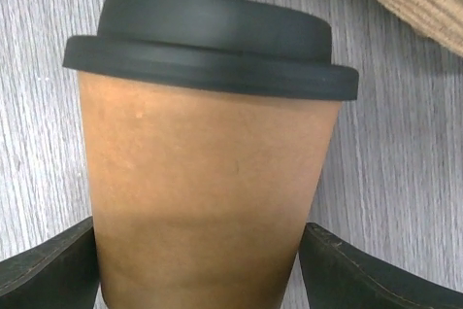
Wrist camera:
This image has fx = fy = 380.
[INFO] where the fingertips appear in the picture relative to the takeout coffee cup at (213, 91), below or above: below
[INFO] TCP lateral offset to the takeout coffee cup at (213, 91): 0.4 cm to the right
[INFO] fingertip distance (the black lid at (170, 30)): 8.3 cm
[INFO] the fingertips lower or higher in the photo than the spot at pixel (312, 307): higher
